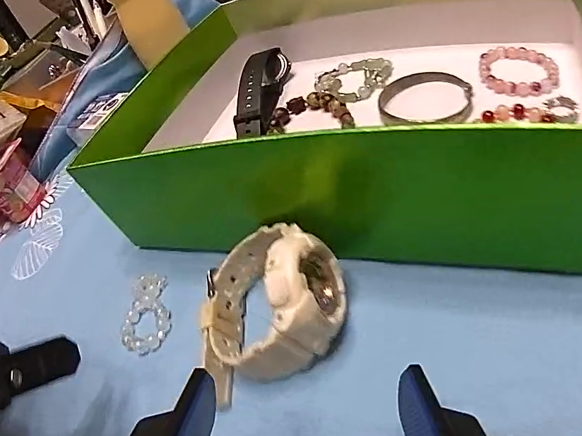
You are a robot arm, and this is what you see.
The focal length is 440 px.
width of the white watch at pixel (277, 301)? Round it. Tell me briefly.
3 inches or so.
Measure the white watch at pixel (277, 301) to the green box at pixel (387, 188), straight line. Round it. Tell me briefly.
Straight line: 2 inches.
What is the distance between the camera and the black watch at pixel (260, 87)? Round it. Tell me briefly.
Somewhere near 11 inches.
